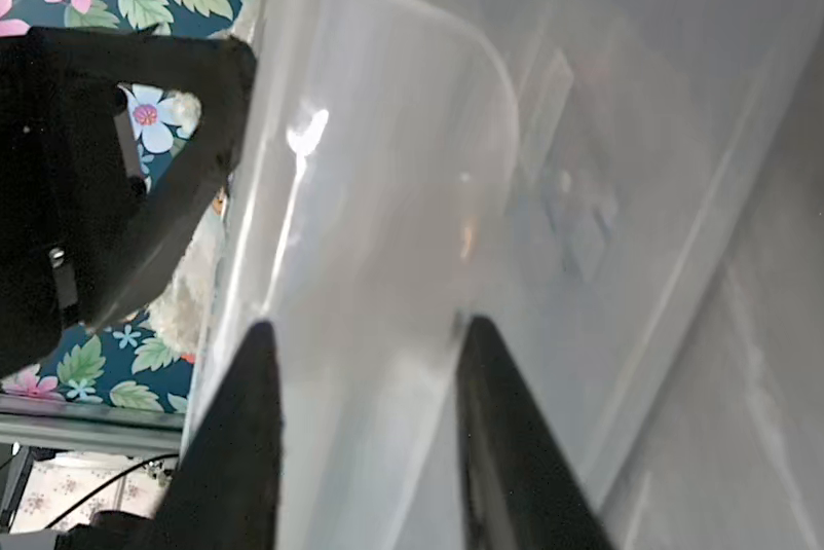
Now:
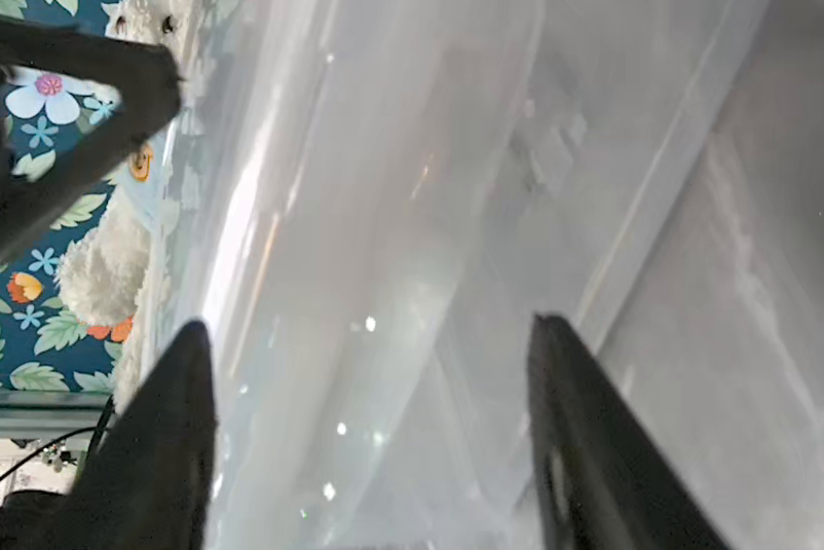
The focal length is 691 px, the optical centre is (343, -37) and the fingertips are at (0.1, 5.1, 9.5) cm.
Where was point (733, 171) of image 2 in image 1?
[748, 280]
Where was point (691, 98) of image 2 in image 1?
[714, 196]
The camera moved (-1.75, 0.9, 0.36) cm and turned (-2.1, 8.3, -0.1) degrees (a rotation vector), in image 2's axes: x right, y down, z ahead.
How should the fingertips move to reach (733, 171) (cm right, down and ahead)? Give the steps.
Same point in image 1: (748, 280)
Lens distortion: small
Without the rotation = (748, 280) rotated by (2.1, -8.3, 0.1) degrees = (618, 230)
Parallax in x = 618 - 733 = -115 px
Pixels from centre = 618 - 343 = 275 px
Depth = (focal length × move right - pixels from centre × move ahead) / parallax = (691 × (-1.75) - 275 × 0.36) / (-115) = (-1209.25 - 99) / (-115) = -1308.25 / (-115) = 11.4 cm
Right of the camera ≈ 6.4 cm
Down from the camera ≈ 3.2 cm
From the fingertips = (right, down, depth) - fingertips = (6.4, 3.2, 11.4) - (0.1, 5.1, 9.5) = (6.3, -1.9, 1.9) cm
If I closed now, would that point be between the fingertips? no
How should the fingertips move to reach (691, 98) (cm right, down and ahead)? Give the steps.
Same point in image 1: (714, 196)
Lens distortion: small
Without the rotation = (714, 196) rotated by (2.1, -8.3, 0.1) degrees = (590, 155)
Parallax in x = 590 - 691 = -101 px
Pixels from centre = 590 - 343 = 247 px
Depth = (focal length × move right - pixels from centre × move ahead) / parallax = (691 × (-1.75) - 247 × 0.36) / (-101) = (-1209.25 - 88.92) / (-101) = -1298.17 / (-101) = 12.9 cm
Right of the camera ≈ 6.5 cm
Down from the camera ≈ 2.3 cm
From the fingertips = (right, down, depth) - fingertips = (6.5, 2.3, 12.9) - (0.1, 5.1, 9.5) = (6.4, -2.8, 3.4) cm
If I closed now, would that point be between the fingertips? no
